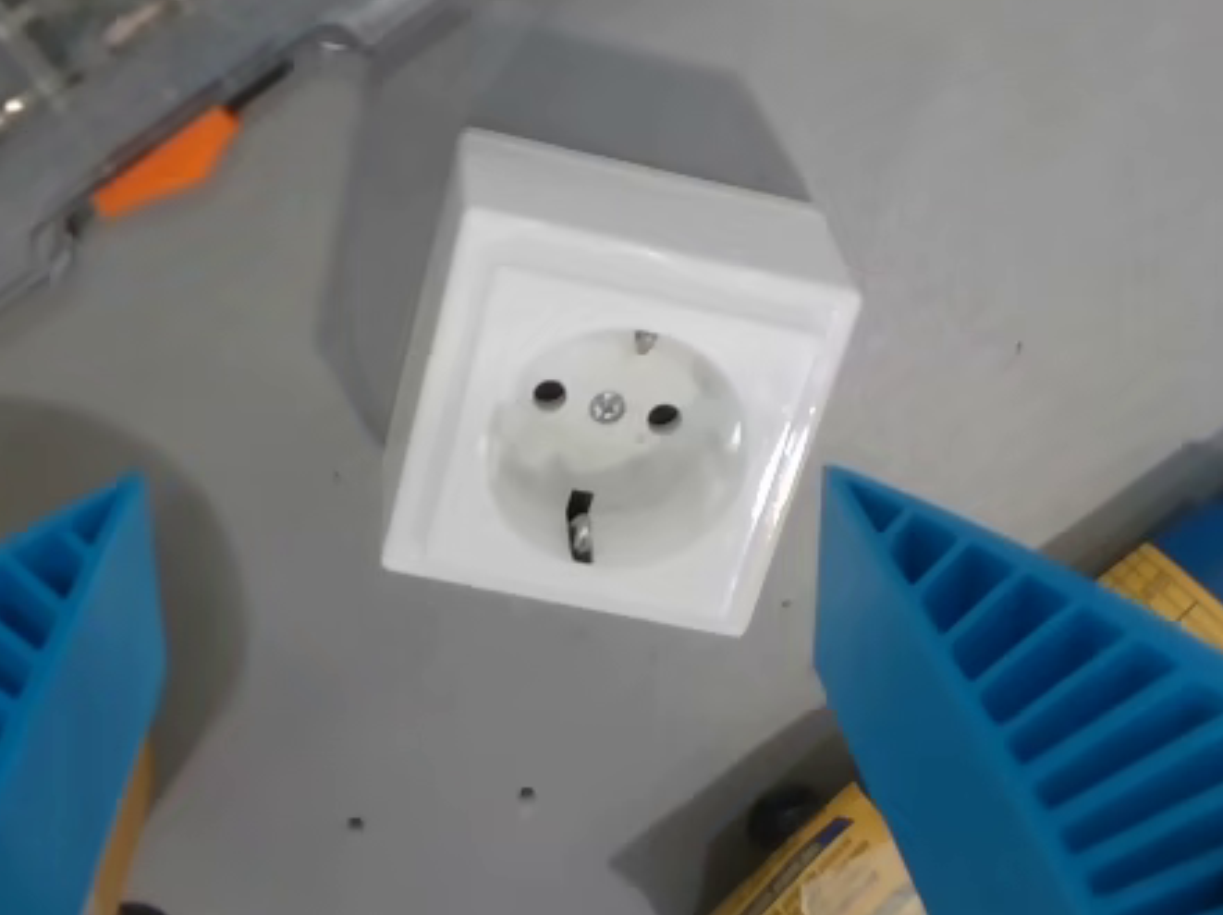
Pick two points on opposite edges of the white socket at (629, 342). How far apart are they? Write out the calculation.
Actual span: about 7.2 cm
Endpoints: (571, 601), (667, 177)
Apparent span = sqrt((667 - 571)^2 + (601 - 177)^2) = 435 px
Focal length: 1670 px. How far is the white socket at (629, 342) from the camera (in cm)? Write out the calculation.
Distance from the camera = focal length * actual span / apparent span = 1670 * 7.2 / 435 = 27.6 cm
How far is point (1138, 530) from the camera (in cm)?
32.0
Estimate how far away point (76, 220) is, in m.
0.287
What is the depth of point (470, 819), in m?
0.346
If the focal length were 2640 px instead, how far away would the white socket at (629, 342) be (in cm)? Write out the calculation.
Distance from the camera = focal length * actual span / apparent span = 2640 * 7.2 / 435 = 43.7 cm
